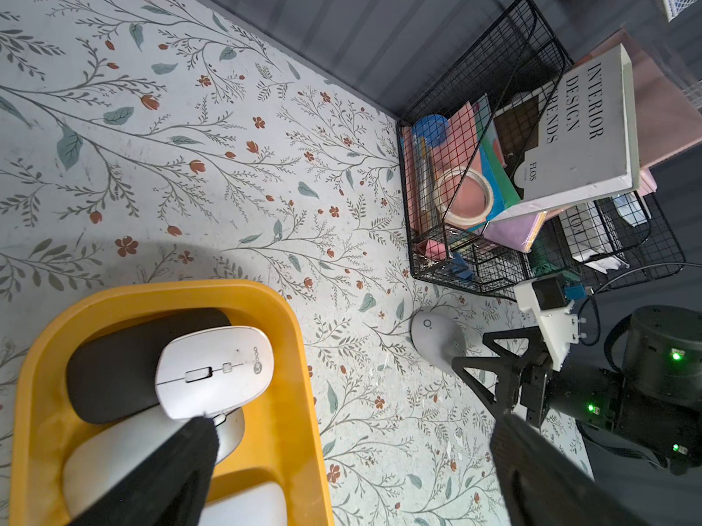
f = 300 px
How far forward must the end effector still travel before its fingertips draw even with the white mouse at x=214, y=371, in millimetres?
I'd say 94 millimetres.
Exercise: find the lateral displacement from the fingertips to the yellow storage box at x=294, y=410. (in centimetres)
About 4.7 centimetres left.
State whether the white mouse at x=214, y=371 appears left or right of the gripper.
That's left.
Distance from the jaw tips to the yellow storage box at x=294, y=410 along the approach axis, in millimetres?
Looks like 106 millimetres.
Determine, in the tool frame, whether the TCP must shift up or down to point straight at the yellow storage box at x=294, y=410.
The gripper should go down.
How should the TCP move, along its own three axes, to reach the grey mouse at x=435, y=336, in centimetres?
Shift 11.8 centimetres right, 18.0 centimetres down and 25.7 centimetres forward.
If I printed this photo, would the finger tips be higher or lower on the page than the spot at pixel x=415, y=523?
In the photo, the finger tips appear higher than the spot at pixel x=415, y=523.
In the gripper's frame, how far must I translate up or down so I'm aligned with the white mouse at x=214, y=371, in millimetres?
Move 72 millimetres down.
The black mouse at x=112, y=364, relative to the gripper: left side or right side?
It's left for the black mouse at x=112, y=364.
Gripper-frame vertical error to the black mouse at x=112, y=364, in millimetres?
Move the gripper 66 millimetres down.
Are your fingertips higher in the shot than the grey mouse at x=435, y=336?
No.
